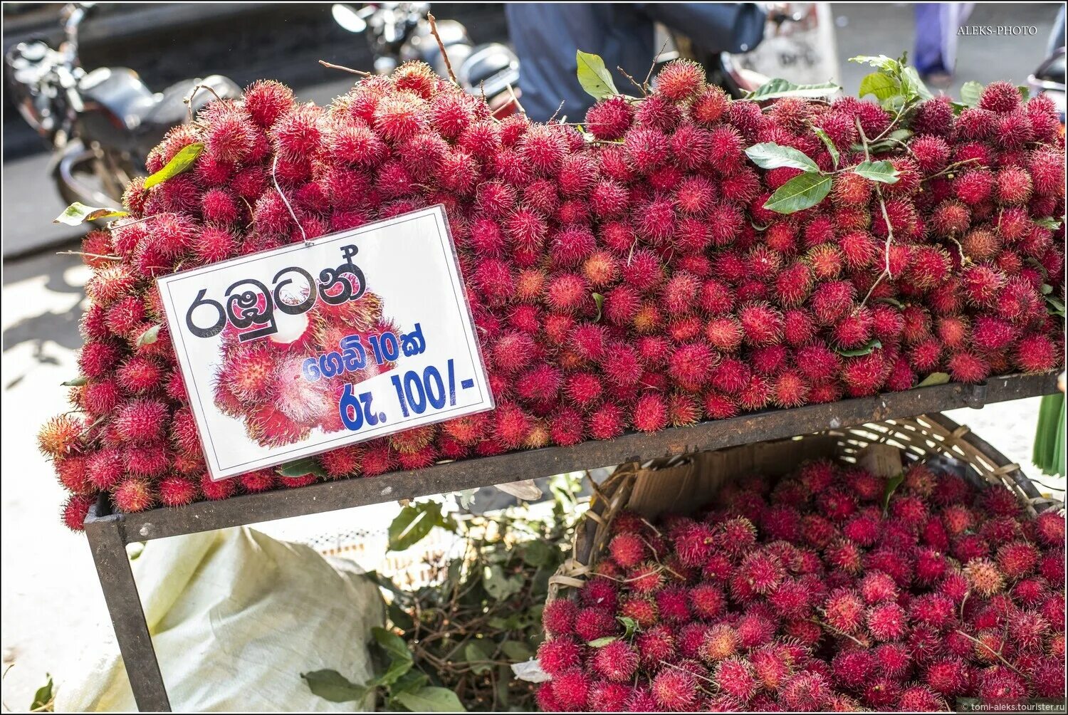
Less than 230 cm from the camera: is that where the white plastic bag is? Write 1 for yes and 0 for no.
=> 1
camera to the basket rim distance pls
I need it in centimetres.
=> 144.5 cm
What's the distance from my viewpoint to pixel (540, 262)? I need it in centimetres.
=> 115.5 cm
